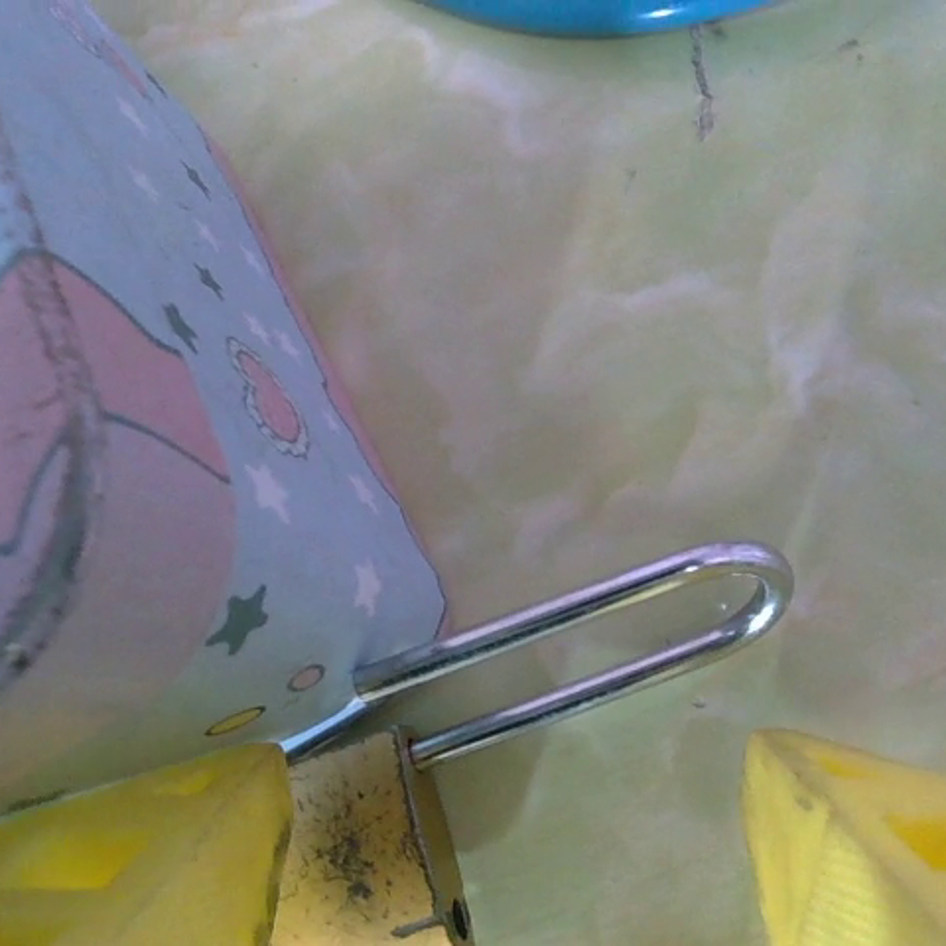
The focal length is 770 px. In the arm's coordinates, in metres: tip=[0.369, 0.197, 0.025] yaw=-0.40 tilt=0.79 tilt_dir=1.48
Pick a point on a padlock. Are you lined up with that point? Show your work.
Padlock: pixel (623, 635)
Going straight down, the gripper lands at: (544, 767)
Offset right in the image: about 0.012 m
Offset up in the image: about 0.017 m
Image right, in the arm's axes = (cos(yaw), sin(yaw)) = (cos(-0.40), sin(-0.40)) = (0.921, -0.389)
Image up, in the arm's axes = (-sin(yaw), cos(yaw)) = (0.389, 0.921)
Move = offset right * image right + offset up * image up = 0.012 * (0.921, -0.389) + 0.017 * (0.389, 0.921) = (0.018, 0.011) m
New position = tip + move = (0.369, 0.197) + (0.018, 0.011) = (0.387, 0.208) m
Length of the move = sqrt(0.018^2 + 0.011^2) = 0.021 m
Lined up (within 0.02 m)? 0.021 >= 0.02, so no
